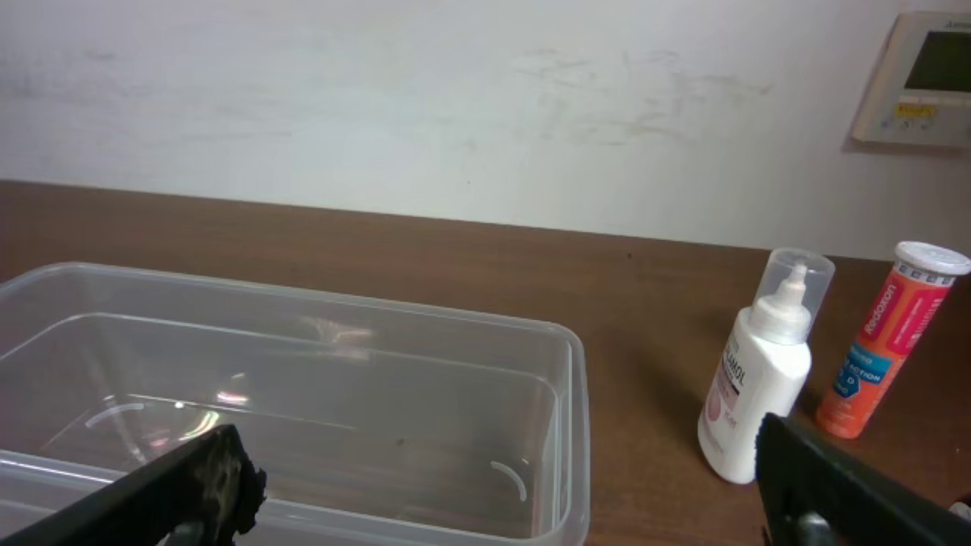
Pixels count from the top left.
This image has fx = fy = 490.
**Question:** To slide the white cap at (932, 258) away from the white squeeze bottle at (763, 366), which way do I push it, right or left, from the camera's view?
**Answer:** right

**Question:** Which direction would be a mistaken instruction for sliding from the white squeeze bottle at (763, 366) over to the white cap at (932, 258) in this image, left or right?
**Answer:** left

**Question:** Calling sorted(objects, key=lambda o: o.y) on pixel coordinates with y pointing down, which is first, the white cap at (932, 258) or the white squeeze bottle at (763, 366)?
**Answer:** the white cap

